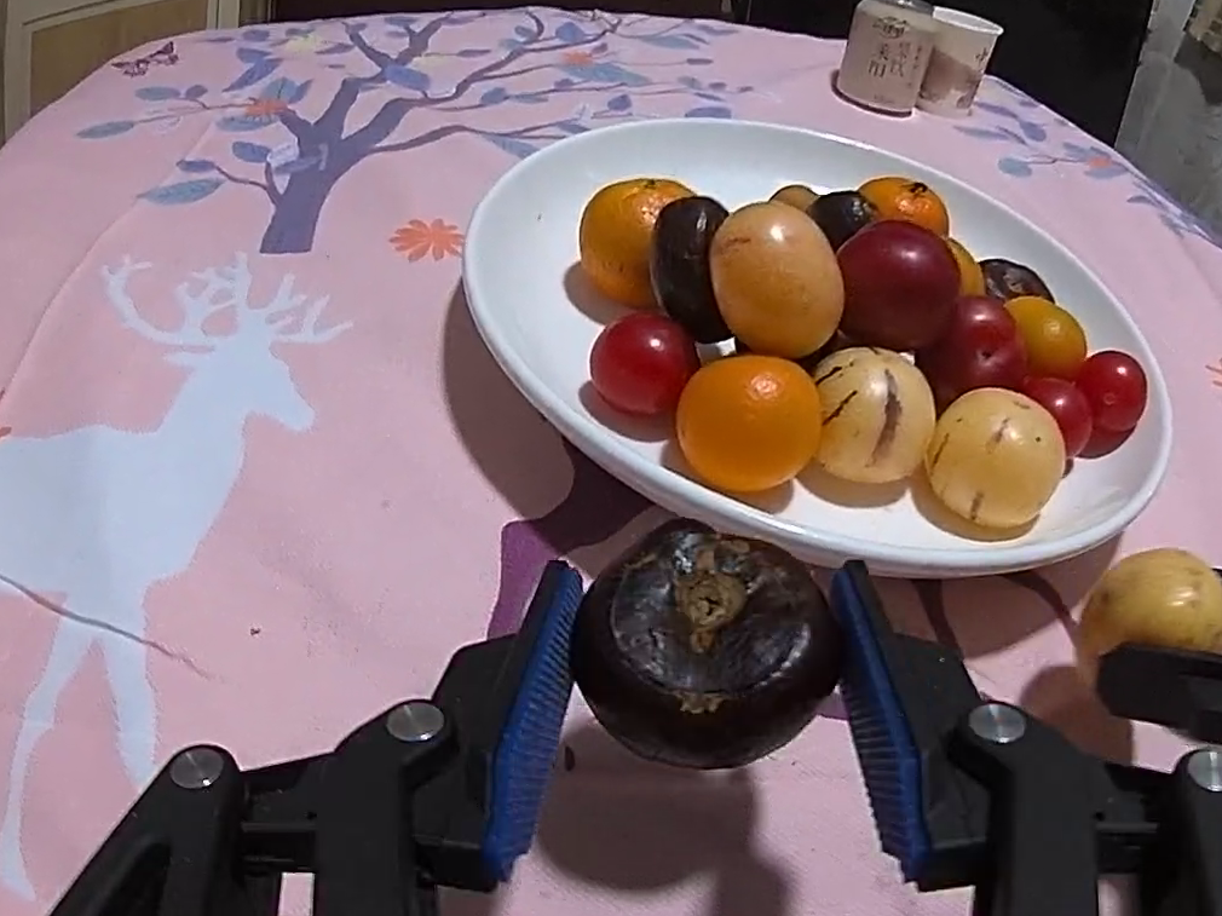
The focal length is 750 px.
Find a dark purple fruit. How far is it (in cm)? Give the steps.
Location: (703, 641)
Edge pixels: (578, 613), (834, 688)
Span in pixels = √((834 - 578)² + (688 - 613)²) = 267 px
True span ≈ 4.1 cm
Distance from the camera = focal length · true span / span in pixels = 750 · 4.1 / 267 = 11.5 cm
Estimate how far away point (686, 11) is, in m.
1.265
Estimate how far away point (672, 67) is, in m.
0.514
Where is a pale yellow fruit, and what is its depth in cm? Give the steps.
Location: (878, 407)
Edge pixels: (873, 349), (877, 483)
Span in pixels = √((877 - 873)² + (483 - 349)²) = 134 px
True span ≈ 3.7 cm
Distance from the camera = focal length · true span / span in pixels = 750 · 3.7 / 134 = 20.7 cm
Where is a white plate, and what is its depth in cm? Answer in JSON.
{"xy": [535, 226], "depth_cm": 27.0}
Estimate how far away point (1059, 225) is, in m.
0.429
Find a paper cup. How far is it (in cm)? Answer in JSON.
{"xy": [966, 35], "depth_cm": 51.5}
